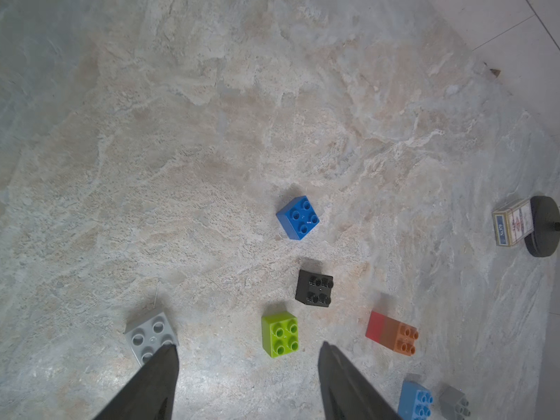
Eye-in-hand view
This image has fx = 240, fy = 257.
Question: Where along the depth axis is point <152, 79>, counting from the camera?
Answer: approx. 191 mm

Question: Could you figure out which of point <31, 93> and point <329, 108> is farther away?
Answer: point <329, 108>

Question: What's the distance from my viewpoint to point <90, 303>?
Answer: approx. 161 mm

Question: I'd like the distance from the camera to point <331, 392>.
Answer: approx. 80 mm

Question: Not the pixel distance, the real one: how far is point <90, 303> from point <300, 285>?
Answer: approx. 190 mm

